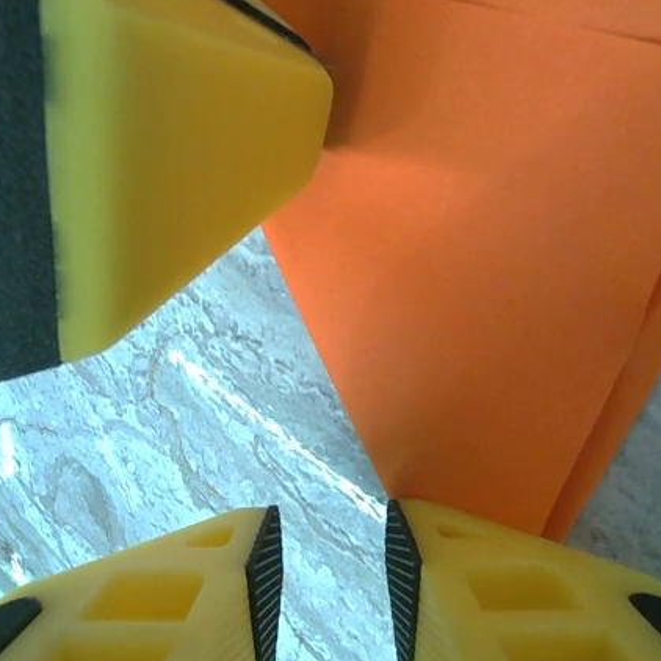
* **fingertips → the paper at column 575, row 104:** 7 centimetres
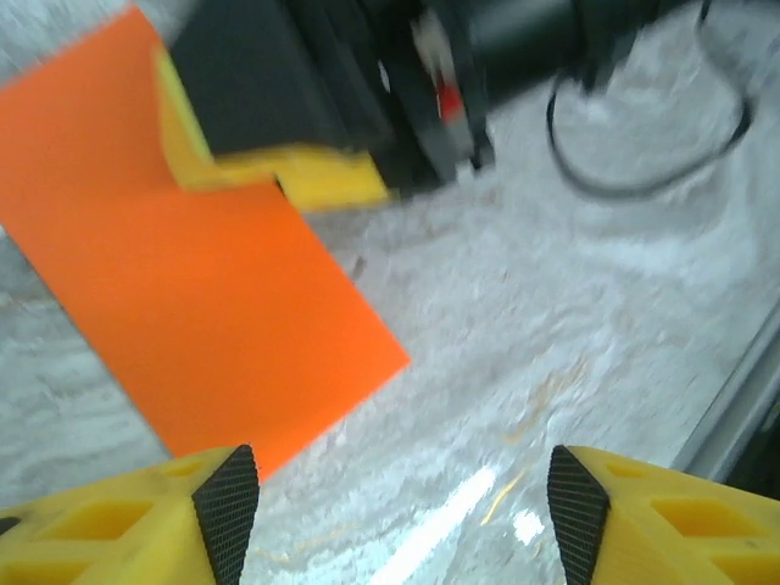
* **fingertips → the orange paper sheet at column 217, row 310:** 12 centimetres
